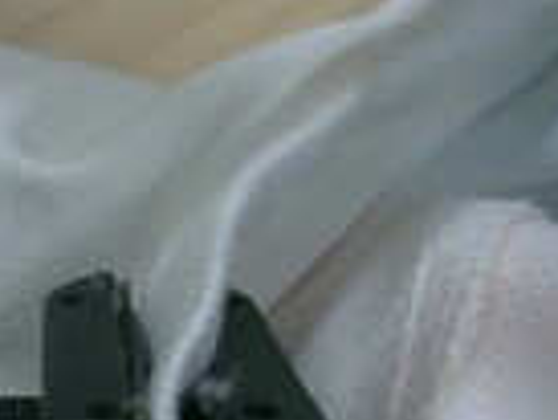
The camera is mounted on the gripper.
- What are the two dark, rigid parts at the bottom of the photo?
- Gripper fingers
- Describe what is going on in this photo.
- A dark gripper is at the edge of a pale, folded cloth, with a raised edge of the material running between its two fingers. More cloth lies around it, including a pinkish-white section with a seam. A light wood-coloured surface shows at the top.
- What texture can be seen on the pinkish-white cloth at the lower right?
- It has a fine woven texture made of small raised bumps.
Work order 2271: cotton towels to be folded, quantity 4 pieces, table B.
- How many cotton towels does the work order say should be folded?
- 4 pieces
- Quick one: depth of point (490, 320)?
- 4.9 in
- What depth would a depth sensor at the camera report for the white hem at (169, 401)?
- 3.4 in
